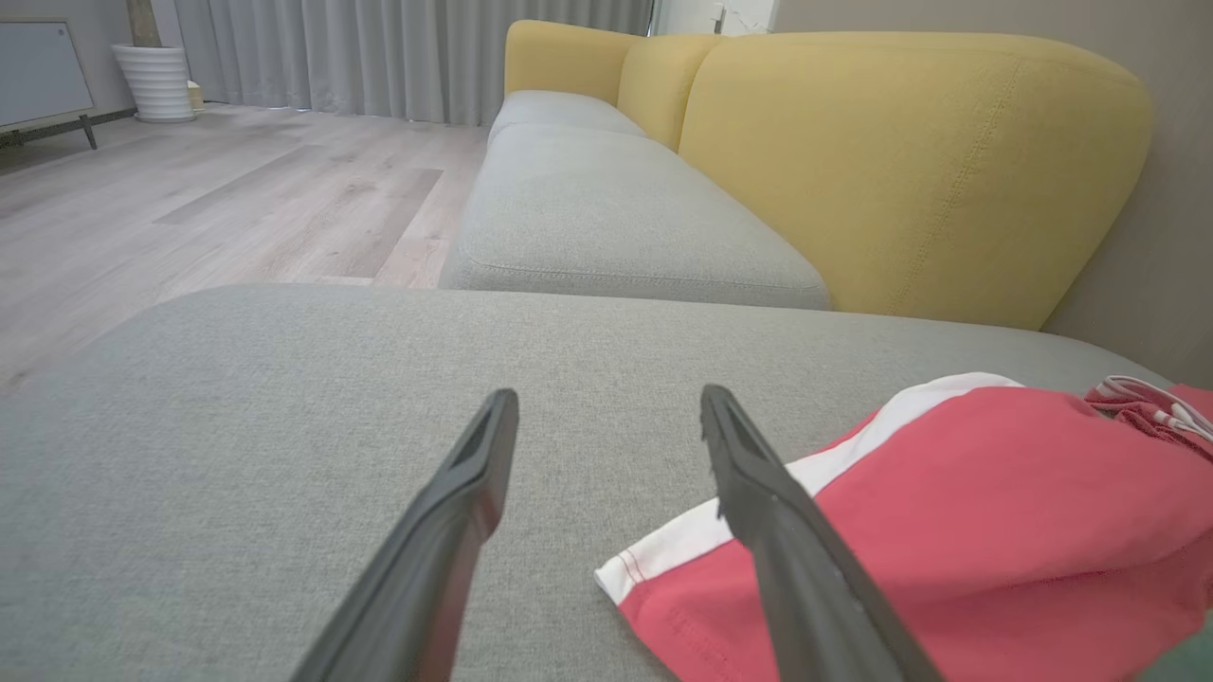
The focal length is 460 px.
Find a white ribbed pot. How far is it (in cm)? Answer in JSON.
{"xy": [153, 64], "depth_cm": 229.6}
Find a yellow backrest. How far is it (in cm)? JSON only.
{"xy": [932, 152], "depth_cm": 58.1}
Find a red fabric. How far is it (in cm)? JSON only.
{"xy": [1021, 517], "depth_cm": 18.2}
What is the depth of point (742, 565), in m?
0.199
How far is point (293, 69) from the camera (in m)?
3.052
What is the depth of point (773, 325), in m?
0.438
